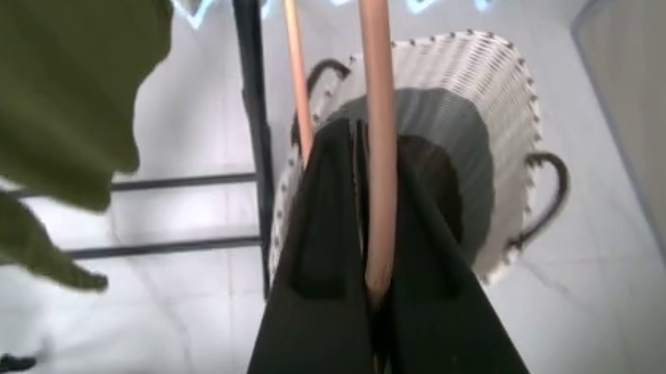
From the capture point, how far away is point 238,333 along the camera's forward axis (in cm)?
107.7

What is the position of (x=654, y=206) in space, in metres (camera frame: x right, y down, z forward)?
(0.746, 0.043, 1.235)

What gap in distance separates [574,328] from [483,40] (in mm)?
683

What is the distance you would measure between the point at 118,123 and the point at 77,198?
109 mm

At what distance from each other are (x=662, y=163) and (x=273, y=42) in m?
0.959

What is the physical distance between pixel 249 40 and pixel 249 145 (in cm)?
69.9

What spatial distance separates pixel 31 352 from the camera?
1.018 m

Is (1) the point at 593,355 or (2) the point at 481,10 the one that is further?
(2) the point at 481,10

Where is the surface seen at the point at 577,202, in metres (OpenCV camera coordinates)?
(0.573, 0.036, 1.243)

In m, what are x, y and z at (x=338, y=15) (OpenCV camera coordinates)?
(0.013, -0.451, 1.332)

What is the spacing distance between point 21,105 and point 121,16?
0.566 ft

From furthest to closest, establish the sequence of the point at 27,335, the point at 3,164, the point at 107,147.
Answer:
the point at 27,335 → the point at 107,147 → the point at 3,164

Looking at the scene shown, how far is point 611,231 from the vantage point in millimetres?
1231

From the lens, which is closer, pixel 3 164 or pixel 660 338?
pixel 3 164

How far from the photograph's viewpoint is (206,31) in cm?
128.8

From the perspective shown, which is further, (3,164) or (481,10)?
(481,10)

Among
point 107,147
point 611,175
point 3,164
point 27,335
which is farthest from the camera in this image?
point 611,175

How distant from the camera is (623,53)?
1.280m

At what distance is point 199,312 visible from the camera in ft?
3.543

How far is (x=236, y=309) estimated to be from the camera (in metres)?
1.090

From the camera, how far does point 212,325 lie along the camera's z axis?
3.530ft

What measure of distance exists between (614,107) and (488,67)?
602mm

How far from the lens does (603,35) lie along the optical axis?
1341 millimetres
